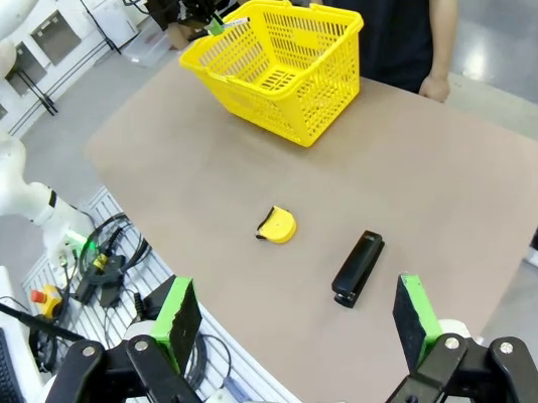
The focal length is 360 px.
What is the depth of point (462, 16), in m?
2.301
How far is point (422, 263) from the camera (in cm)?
52.6
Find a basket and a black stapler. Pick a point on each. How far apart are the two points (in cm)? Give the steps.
Basket: at (281, 70), depth: about 92.5 cm
Black stapler: at (348, 284), depth: about 50.1 cm
Gap across the image: about 43.6 cm
Depth gap = 92.5 - 50.1 = 42.4 cm
Total distance = sqrt(gap across the image^2 + depth gap^2) = sqrt(43.6^2 + 42.4^2) = 60.8 cm
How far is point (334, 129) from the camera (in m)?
0.749
